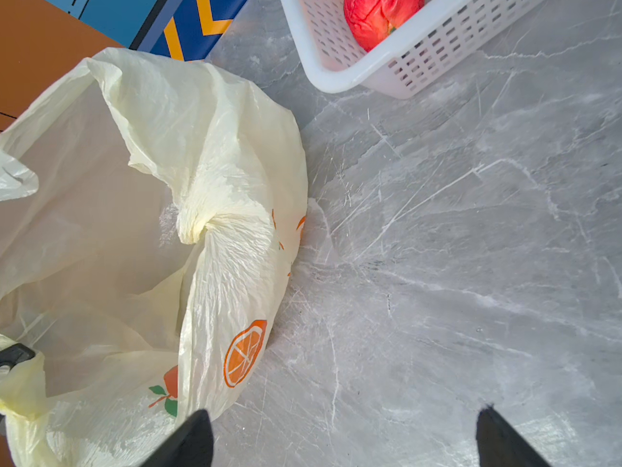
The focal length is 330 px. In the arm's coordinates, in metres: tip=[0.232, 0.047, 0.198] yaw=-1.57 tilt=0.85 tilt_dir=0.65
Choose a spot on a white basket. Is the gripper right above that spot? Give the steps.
White basket: pixel (501, 4)
Where the gripper would land: (480, 347)
Offset right in the picture ≈ 0.040 m
Offset up in the picture ≈ 0.219 m
Picture right, in the arm's axes = (cos(yaw), sin(yaw)) = (cos(-1.57), sin(-1.57)) = (0.001, -1.000)
Picture up, in the arm's axes = (-sin(yaw), cos(yaw)) = (1.000, 0.001)
Move = offset right · picture right + offset up · picture up = 0.040 · (0.001, -1.000) + 0.219 · (1.000, 0.001) = (0.219, -0.040) m
Target = tip + move = (0.232, 0.047) + (0.219, -0.040) = (0.451, 0.007) m
Distance to move = √(0.219² + (-0.040)²) = 0.223 m
Lined up (within 0.02 m)? 0.223 ≥ 0.02, so no
